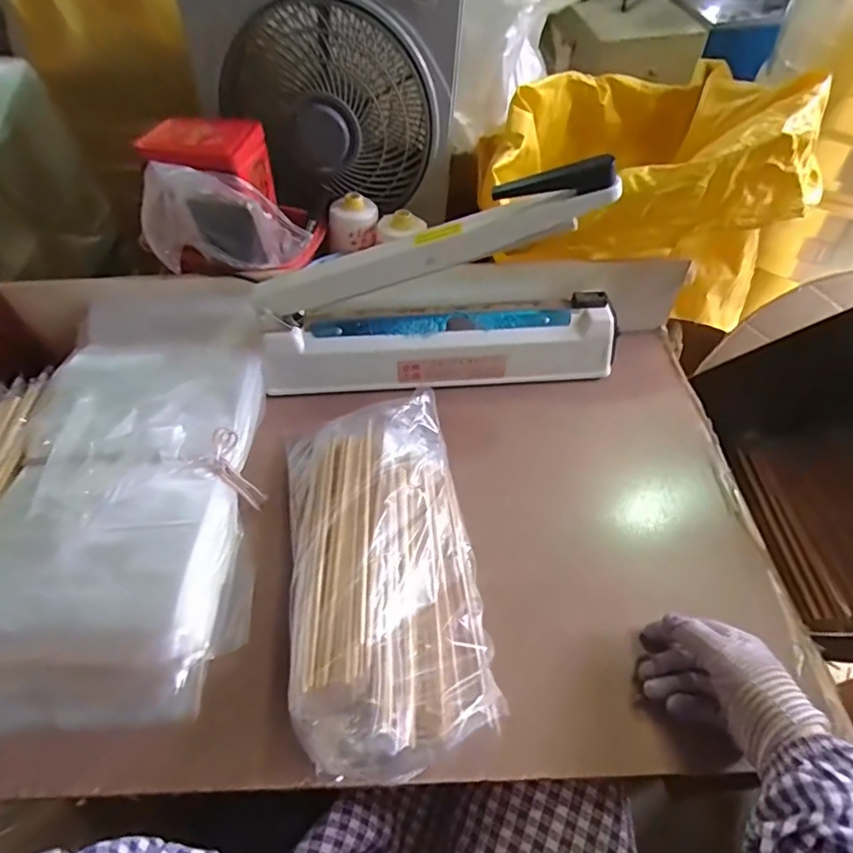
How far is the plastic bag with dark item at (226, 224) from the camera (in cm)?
61.9
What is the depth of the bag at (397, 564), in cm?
46.6
